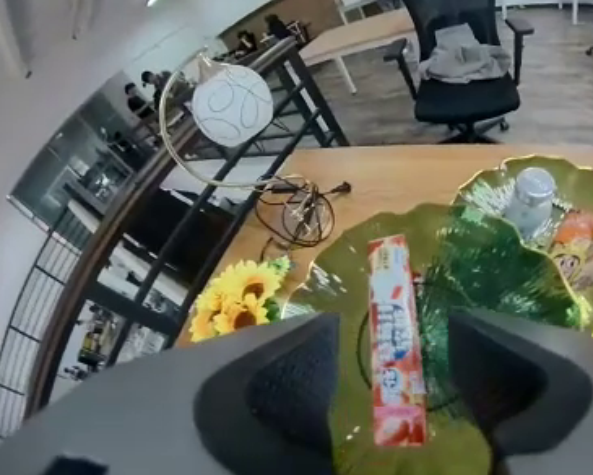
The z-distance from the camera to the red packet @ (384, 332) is 13 cm.
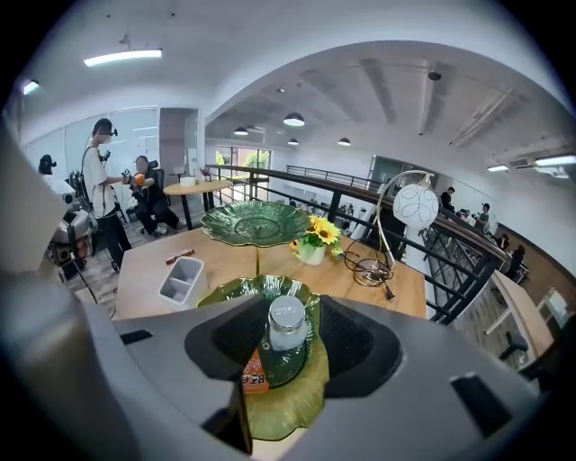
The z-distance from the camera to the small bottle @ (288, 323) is 10 cm.
